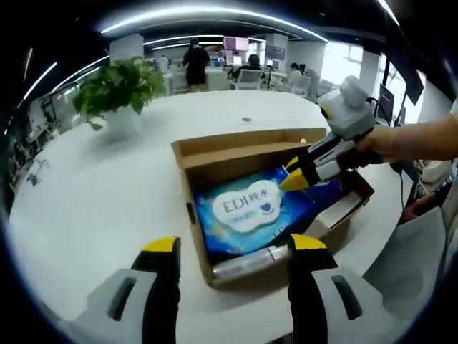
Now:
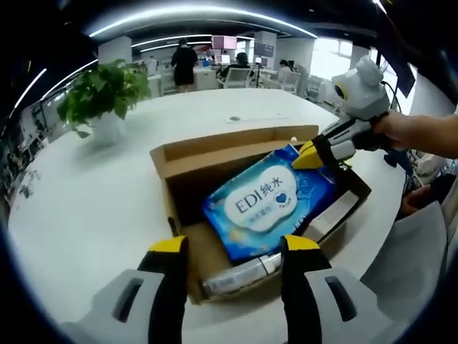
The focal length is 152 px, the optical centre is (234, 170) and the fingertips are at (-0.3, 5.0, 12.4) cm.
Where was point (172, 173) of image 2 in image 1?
[191, 165]
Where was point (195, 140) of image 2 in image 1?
[210, 137]
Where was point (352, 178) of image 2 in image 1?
[356, 178]
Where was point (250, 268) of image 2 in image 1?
[258, 258]
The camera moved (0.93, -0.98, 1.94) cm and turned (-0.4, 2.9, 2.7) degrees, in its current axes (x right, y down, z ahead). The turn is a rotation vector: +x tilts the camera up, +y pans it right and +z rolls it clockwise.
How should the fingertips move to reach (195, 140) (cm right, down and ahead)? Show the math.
Match in image 1: (210, 137)
Lens distortion: small
Without the rotation = (210, 137) rotated by (0.4, -2.9, -2.7) degrees = (200, 137)
Shift in x = 200 - 195 = 5 px, too small to triangulate
Depth ~ 33.4 cm
Right of the camera ~ -9.1 cm
Down from the camera ~ -6.8 cm
From the fingertips = (right, down, depth) - fingertips = (-9.1, -6.8, 33.4) - (-0.3, 5.0, 12.4) = (-8.8, -11.8, 21.0) cm
Would closing now pinch that exact spot? no
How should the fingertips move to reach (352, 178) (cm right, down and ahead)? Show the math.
Match in image 1: (356, 178)
Lens distortion: too large to triangulate
Depth ~ 20.9 cm
Right of the camera ~ 20.9 cm
Down from the camera ~ 1.3 cm
From the fingertips = (right, down, depth) - fingertips = (20.9, 1.3, 20.9) - (-0.3, 5.0, 12.4) = (21.2, -3.7, 8.5) cm
Would closing now pinch that exact spot? no
